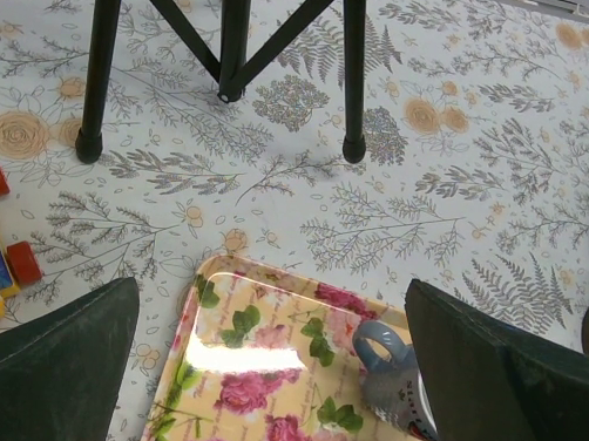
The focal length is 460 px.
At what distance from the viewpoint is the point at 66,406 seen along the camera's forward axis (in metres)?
0.096

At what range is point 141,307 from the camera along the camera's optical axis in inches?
12.38

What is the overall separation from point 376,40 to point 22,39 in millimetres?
325

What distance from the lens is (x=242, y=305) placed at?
0.336 metres

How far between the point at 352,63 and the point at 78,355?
0.249 metres

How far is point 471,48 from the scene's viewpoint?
529 millimetres

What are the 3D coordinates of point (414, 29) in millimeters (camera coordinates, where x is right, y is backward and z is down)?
(130, -507, -206)

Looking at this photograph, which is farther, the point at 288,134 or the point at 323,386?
the point at 288,134

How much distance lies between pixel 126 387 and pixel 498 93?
0.475 meters

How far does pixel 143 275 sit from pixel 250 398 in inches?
4.50

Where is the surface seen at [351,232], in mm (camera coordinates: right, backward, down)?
(48, -393, 11)

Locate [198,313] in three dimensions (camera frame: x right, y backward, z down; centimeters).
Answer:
(-6.8, -32.3, 6.6)

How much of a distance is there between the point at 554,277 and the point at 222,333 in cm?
33.4

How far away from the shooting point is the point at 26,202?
31.1 centimetres

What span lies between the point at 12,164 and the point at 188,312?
163 mm

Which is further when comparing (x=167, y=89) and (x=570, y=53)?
(x=570, y=53)

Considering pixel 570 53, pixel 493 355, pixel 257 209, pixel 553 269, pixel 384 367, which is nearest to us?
pixel 493 355

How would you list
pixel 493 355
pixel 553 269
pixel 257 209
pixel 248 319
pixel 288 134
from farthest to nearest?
1. pixel 553 269
2. pixel 288 134
3. pixel 257 209
4. pixel 248 319
5. pixel 493 355

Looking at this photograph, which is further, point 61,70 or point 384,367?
point 61,70

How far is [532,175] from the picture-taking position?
493 millimetres

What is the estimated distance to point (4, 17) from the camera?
352mm

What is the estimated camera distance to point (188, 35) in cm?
31.0

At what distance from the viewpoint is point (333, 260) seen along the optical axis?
1.241 feet
